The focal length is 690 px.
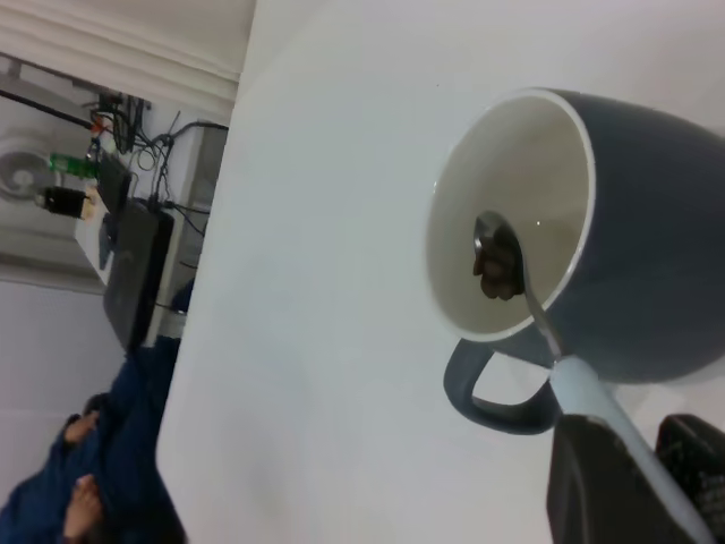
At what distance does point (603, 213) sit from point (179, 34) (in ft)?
2.086

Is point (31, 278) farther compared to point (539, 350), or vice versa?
point (31, 278)

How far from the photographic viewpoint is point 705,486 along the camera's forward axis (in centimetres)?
11.0

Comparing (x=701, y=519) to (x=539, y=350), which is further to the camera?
(x=539, y=350)

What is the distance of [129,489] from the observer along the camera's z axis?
1.831m

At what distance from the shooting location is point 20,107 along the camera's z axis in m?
2.524

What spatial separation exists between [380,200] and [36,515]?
6.253 ft

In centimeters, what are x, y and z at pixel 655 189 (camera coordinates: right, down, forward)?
(7.8, -2.3, 18.3)

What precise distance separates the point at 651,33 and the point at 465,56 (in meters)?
0.126

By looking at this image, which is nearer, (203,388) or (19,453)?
(203,388)

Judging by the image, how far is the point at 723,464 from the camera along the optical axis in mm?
104

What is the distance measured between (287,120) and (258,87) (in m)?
0.096

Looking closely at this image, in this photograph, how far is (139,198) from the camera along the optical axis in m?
1.460

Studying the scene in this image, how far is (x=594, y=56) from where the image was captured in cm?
30.0

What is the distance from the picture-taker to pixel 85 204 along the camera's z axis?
215.6 cm

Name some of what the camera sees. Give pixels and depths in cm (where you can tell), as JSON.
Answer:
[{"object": "grey cup", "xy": [646, 273], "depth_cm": 18.3}, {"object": "blue spoon", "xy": [600, 414]}]

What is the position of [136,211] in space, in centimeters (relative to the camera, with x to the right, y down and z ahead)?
(-42.9, -13.1, 135.0)

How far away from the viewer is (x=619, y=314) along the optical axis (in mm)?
187
